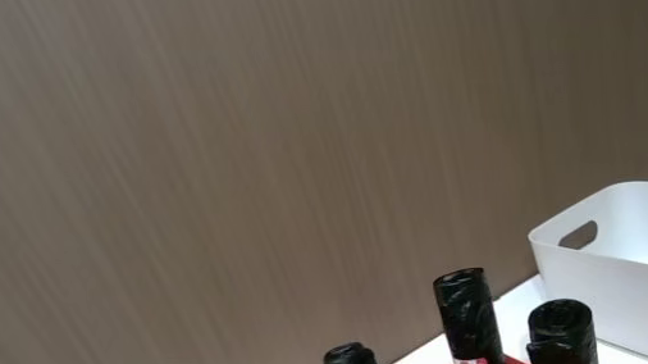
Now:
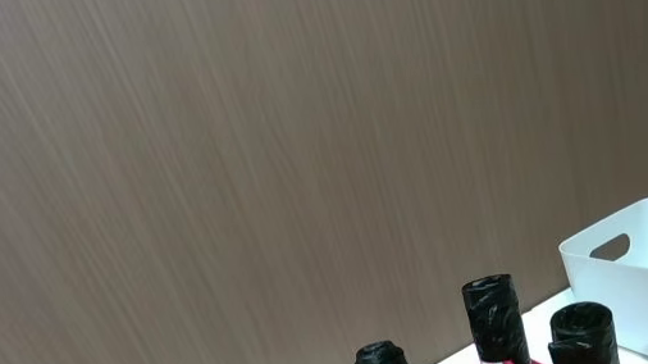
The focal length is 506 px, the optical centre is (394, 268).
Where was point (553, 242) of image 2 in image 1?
[523, 230]
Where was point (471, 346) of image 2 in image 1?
[439, 339]
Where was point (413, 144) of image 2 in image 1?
[378, 130]
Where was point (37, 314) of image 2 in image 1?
out of view
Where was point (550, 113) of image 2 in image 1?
[518, 98]
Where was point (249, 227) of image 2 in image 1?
[204, 221]
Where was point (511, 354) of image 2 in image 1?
[485, 351]
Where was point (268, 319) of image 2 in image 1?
[228, 319]
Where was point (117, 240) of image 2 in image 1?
[55, 238]
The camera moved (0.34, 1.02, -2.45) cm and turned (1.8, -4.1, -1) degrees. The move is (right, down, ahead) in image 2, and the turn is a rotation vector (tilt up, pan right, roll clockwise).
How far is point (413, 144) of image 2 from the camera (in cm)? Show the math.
In image 1: (378, 130)
Lens distortion: small
Corrected for the turn = (378, 130) rotated by (-1.8, 4.1, 1) degrees = (416, 147)
Shift in x = 416 - 413 = 3 px, too small to triangulate
Estimated depth ~ 59.8 cm
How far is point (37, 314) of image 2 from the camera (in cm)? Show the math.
In image 1: out of view, so can't triangulate
Estimated depth ~ 46.0 cm
